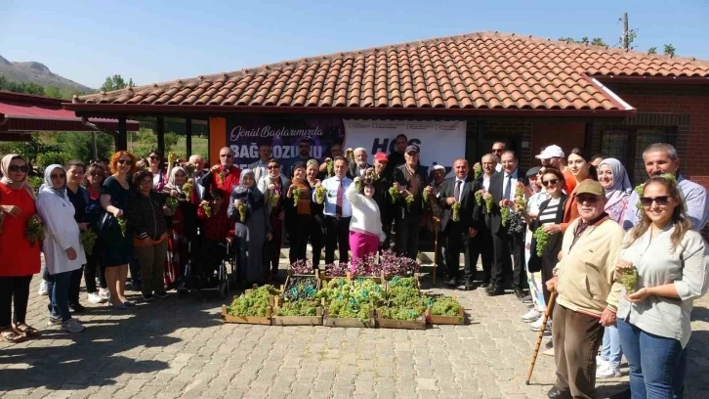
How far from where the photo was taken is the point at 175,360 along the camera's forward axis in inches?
198

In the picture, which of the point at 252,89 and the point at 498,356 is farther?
the point at 252,89

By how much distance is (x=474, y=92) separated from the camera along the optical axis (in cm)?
963

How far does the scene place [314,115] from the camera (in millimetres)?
9227

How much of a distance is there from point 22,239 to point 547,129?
980 centimetres

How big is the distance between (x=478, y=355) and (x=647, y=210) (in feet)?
8.50

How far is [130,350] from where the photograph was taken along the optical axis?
5.28 m

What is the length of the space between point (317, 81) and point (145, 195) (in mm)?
4932

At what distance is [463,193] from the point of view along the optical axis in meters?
7.55

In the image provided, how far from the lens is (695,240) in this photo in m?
3.13

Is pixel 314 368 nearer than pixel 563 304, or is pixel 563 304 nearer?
pixel 563 304

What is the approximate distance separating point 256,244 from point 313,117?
10.6 feet

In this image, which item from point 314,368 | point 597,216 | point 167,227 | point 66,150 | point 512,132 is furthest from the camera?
point 66,150

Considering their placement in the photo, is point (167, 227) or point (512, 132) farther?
point (512, 132)

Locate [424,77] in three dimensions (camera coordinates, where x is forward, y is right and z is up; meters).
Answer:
(10.78, 1.52, 2.65)

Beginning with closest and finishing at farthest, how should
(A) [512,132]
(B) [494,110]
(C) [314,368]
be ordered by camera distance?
(C) [314,368]
(B) [494,110]
(A) [512,132]

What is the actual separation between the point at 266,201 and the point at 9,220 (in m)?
3.14

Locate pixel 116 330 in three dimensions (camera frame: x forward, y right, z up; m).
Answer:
(5.89, -2.83, -1.55)

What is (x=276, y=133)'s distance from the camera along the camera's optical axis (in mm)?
9594

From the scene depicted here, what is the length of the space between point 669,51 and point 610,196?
34.2 m

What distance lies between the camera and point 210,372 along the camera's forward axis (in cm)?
477

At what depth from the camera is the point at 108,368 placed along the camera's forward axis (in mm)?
4828

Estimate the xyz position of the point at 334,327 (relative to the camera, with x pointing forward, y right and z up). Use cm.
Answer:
(604, -24, -155)
